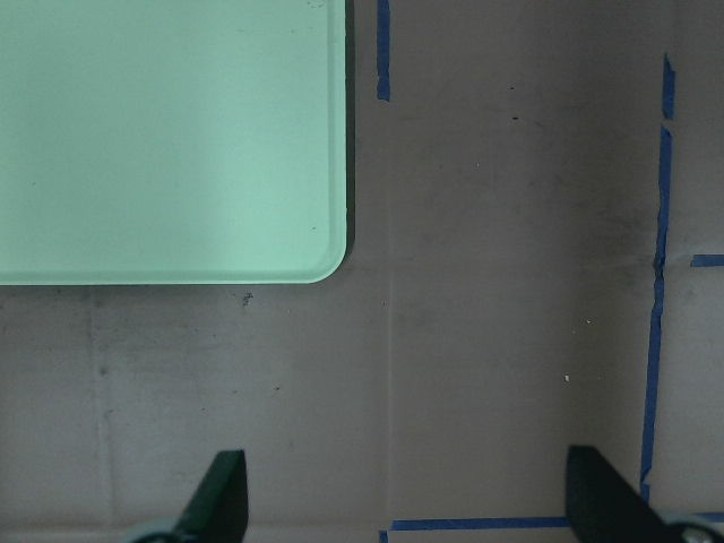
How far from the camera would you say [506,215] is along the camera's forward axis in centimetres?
43.9

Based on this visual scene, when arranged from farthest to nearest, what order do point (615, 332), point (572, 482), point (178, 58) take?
1. point (615, 332)
2. point (178, 58)
3. point (572, 482)

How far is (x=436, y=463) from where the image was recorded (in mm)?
462

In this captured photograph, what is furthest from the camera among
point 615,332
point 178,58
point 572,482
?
point 615,332

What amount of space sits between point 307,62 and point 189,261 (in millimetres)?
189

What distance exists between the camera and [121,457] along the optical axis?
454mm

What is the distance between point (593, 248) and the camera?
1.460 ft

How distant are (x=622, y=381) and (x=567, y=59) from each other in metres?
0.280

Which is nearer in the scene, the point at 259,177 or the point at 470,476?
the point at 259,177

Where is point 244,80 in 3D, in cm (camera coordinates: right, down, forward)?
(-10.0, -15.0, 42.0)

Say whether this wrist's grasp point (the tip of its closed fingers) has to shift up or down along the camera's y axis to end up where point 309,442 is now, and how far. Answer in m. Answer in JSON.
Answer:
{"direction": "down", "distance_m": 0.093}

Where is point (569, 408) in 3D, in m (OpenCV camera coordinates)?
(0.177, 0.124, 0.461)

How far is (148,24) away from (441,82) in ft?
0.778

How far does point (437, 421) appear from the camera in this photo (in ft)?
1.502

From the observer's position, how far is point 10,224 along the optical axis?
1.394 ft

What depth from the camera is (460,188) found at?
43.5cm

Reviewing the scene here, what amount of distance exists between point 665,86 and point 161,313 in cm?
46.1

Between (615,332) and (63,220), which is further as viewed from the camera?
(615,332)

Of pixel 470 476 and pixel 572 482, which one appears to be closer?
pixel 572 482

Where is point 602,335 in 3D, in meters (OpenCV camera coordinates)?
(0.203, 0.059, 0.454)

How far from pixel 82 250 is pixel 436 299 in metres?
0.296

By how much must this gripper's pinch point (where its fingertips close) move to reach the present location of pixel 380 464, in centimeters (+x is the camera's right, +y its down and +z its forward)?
(-0.1, 11.3, 30.1)

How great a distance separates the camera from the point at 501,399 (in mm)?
457

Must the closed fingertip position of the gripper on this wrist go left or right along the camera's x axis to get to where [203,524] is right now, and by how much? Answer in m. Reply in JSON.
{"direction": "left", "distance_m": 0.046}

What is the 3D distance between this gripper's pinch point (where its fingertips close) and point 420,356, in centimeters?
29.3

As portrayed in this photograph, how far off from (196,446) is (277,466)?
7.3 centimetres

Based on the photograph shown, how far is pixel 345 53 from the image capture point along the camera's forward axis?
418 mm
